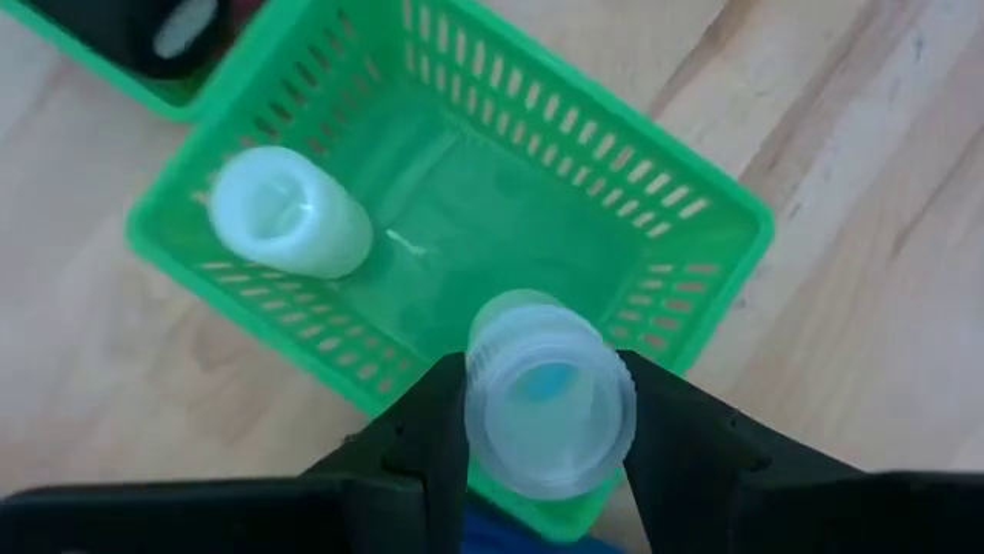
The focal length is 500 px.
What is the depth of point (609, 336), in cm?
19.7
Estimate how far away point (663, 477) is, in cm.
7.8
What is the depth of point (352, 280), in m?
0.198
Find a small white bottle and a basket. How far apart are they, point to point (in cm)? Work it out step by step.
Small white bottle: at (292, 223), depth ≈ 13.9 cm
Basket: at (525, 186), depth ≈ 20.3 cm
Offset in the image plane ≈ 7.2 cm
Depth offset = 20.3 - 13.9 = 6.4 cm
Straight-line distance = √(offset in the image plane² + depth offset²) = √(7.2² + 6.4²) = 9.6 cm
